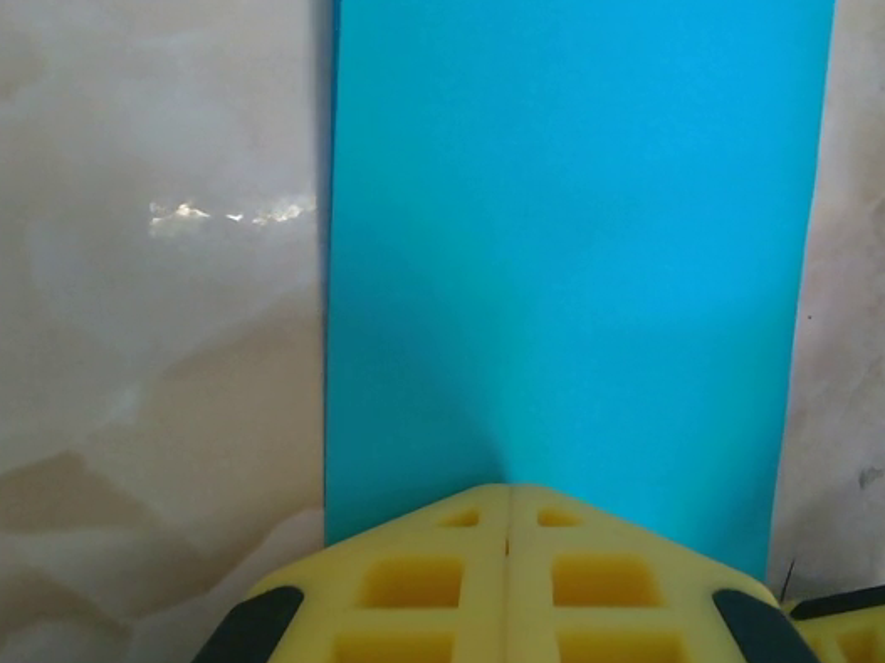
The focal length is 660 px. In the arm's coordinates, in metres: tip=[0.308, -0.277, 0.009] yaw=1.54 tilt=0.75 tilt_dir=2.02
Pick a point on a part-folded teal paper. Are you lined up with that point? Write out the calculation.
Part-folded teal paper: pixel (581, 54)
Where the gripper would land if lowered vertically: (504, 516)
Error right in the picture ≈ 0.012 m
Error up in the picture ≈ 0.064 m
Picture right, in the arm's axes = (cos(yaw), sin(yaw)) = (cos(1.54), sin(1.54)) = (0.031, 1.000)
Picture up, in the arm's axes = (-sin(yaw), cos(yaw)) = (-1.000, 0.031)
Move = error right * picture right + error up * picture up = 0.012 * (0.031, 1.000) + 0.064 * (-1.000, 0.031) = (-0.064, 0.014) m
New position = tip + move = (0.308, -0.277) + (-0.064, 0.014) = (0.244, -0.263) m
Length of the move = sqrt((-0.064)^2 + 0.014^2) = 0.066 m
Lined up (within 0.02 m)? 0.066 >= 0.02, so no
